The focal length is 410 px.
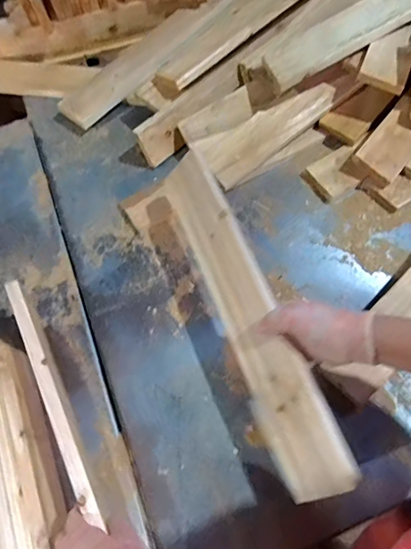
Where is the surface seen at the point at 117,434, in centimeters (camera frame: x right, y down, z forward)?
(-13.1, 23.9, 62.0)

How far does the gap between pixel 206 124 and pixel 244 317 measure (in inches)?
16.81

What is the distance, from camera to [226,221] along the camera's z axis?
595 millimetres

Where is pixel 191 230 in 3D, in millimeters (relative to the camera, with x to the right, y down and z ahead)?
(-21, -68, 635)

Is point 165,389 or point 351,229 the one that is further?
point 351,229

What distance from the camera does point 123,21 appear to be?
100.5 centimetres

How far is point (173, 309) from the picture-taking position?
0.697 meters

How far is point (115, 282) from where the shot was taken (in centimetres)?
72.2

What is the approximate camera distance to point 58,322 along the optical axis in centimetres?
70.3

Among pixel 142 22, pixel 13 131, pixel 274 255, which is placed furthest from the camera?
pixel 142 22

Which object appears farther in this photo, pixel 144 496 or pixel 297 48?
pixel 297 48

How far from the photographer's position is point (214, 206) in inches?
24.00

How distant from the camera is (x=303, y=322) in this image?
0.492 meters

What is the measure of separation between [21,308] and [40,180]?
359 mm

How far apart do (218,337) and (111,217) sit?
1.031 feet

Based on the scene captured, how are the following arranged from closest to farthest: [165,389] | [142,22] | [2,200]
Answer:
1. [165,389]
2. [2,200]
3. [142,22]

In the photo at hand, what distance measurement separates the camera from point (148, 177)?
82.5 cm

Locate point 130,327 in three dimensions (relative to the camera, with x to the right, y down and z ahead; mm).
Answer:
(-123, 88, 686)

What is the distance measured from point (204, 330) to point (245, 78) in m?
0.542

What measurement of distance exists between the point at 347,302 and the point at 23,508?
1.804 ft

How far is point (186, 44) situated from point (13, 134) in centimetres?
45.0

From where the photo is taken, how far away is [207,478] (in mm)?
582

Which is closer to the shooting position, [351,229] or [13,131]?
[351,229]
